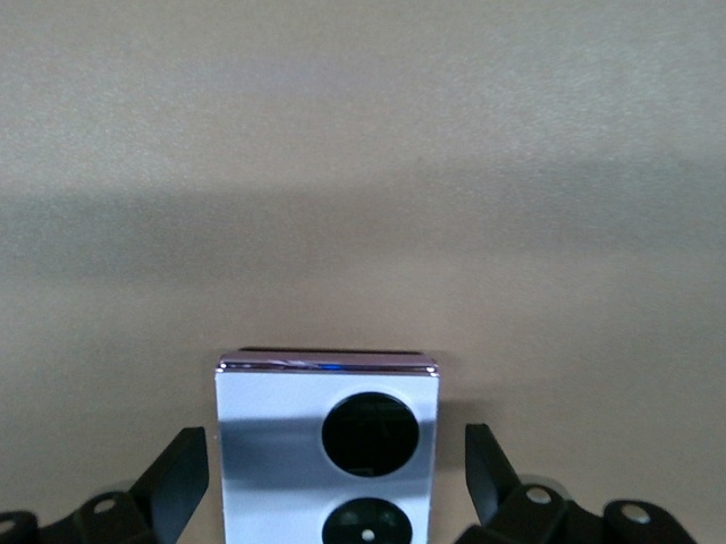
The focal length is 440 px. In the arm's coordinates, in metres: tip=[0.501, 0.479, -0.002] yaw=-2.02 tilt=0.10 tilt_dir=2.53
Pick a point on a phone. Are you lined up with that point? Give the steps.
Phone: at (327, 436)
Going straight down, the gripper lands at: (336, 433)
Gap right in the picture ≈ -0.002 m
Gap up in the picture ≈ 0.010 m
Picture right, in the arm's axes = (cos(yaw), sin(yaw)) = (cos(-2.02), sin(-2.02)) = (-0.434, -0.901)
Picture up, in the arm's axes = (-sin(yaw), cos(yaw)) = (0.901, -0.434)
Move = gap right × picture right + gap up × picture up = -0.002 × (-0.434, -0.901) + 0.010 × (0.901, -0.434) = (0.010, -0.003) m
Target = tip + move = (0.501, 0.479) + (0.010, -0.003) = (0.511, 0.476) m
Length of the move = √(0.010² + (-0.003)²) = 0.010 m
Lined up (within 0.02 m)? 0.010 < 0.02, so yes
